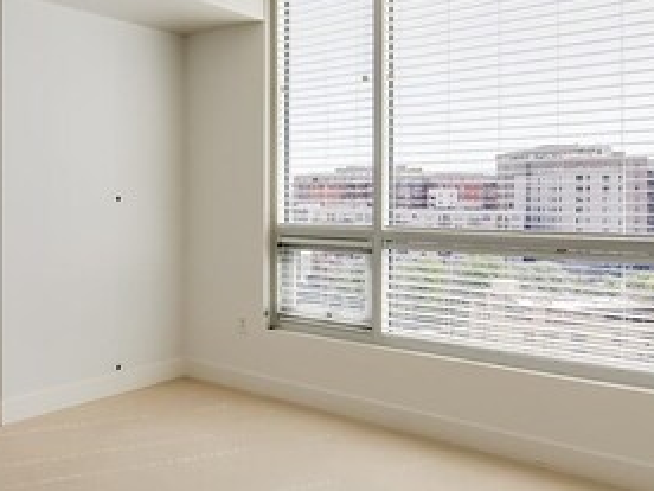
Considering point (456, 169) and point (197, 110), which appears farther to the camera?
point (197, 110)

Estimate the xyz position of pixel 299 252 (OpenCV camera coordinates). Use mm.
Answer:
(-196, 38, 4619)

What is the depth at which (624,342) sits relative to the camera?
359 cm

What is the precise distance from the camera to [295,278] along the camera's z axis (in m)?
4.65

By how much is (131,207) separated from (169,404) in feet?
4.14

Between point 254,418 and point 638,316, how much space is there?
1982mm

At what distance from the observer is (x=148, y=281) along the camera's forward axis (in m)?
4.72

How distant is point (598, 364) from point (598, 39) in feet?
4.90

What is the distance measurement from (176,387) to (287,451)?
1.31 m

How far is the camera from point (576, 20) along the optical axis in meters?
3.62

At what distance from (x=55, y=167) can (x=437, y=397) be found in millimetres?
2453

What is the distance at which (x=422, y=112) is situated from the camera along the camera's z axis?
13.4ft

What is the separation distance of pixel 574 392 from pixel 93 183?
9.21 feet

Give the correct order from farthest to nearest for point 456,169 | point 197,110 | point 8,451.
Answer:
point 197,110 > point 456,169 > point 8,451

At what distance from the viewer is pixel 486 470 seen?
3.58m

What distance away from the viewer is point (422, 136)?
4.10 metres

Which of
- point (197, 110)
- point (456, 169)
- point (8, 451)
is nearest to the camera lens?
point (8, 451)

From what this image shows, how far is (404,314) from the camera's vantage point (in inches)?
167

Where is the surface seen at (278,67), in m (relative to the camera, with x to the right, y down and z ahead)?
(-0.32, -1.14, 4.57)

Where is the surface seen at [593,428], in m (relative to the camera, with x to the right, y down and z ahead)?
(1.14, 0.80, 3.56)

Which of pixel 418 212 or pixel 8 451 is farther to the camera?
pixel 418 212

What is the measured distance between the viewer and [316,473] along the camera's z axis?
134 inches

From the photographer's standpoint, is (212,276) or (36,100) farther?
(212,276)
